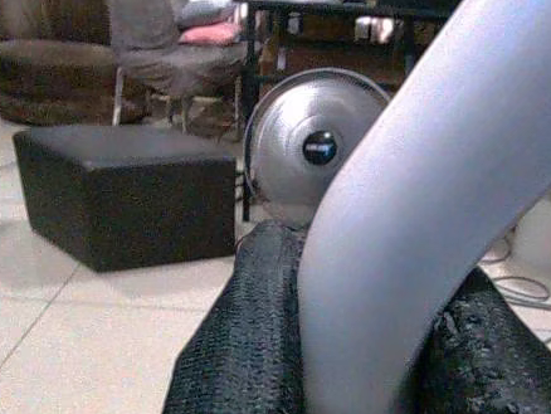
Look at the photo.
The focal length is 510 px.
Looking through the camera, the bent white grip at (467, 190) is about 61 mm away.
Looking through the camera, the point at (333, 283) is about 68 mm away.
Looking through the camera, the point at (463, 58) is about 61 mm away.
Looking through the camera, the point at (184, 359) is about 64 mm away.
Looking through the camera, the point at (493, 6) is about 61 mm away.
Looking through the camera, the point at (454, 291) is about 66 mm away.
